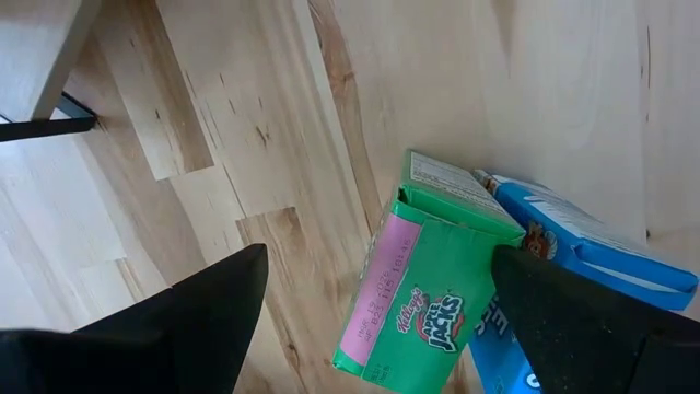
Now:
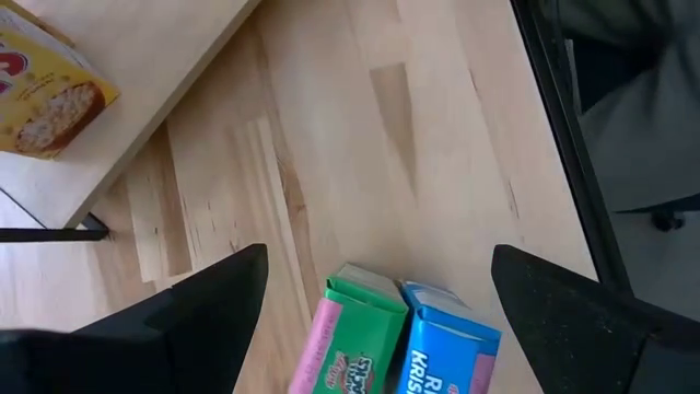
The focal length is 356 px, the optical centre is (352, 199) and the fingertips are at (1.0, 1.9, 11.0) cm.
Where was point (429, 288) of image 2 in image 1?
[531, 188]
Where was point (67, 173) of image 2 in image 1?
[12, 36]
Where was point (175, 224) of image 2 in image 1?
[181, 107]
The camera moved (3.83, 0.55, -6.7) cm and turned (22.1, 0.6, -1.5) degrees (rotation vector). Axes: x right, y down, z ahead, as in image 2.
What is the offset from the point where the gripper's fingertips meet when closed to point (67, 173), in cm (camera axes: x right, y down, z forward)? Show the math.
In image 1: (12, 36)
Lens distortion: small, but the shift is too small to rely on once the turn is undone
Estimated depth ≈ 25.8 cm
Right of the camera ≈ -21.0 cm
Down from the camera ≈ -2.0 cm
From the fingertips = (right, down, depth) - fingertips = (-21.0, -2.0, 25.8) - (1.0, 1.9, 11.0) = (-22.0, -3.9, 14.8) cm
Between the fingers? no
